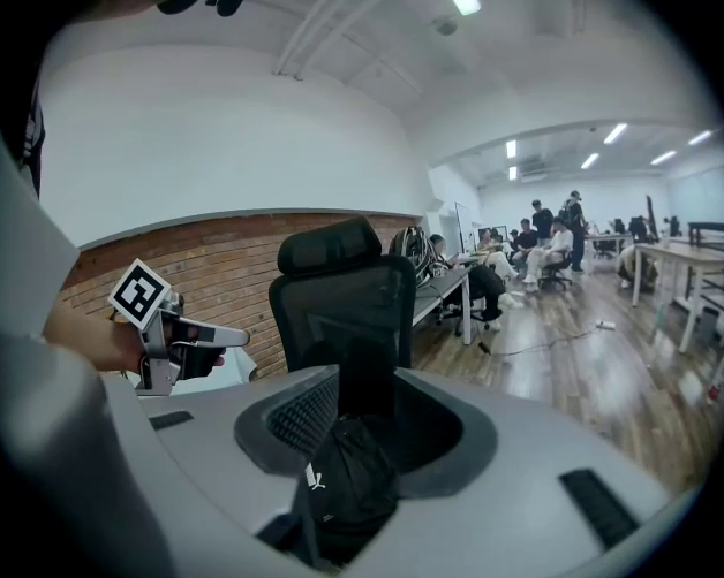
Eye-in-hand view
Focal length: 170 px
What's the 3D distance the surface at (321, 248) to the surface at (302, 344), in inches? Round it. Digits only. 13
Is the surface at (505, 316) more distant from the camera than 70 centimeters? Yes
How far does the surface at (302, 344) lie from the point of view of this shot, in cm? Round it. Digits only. 57
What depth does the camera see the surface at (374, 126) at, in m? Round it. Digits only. 1.52
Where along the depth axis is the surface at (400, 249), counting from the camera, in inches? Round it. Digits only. 43
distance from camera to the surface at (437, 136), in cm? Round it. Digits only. 168
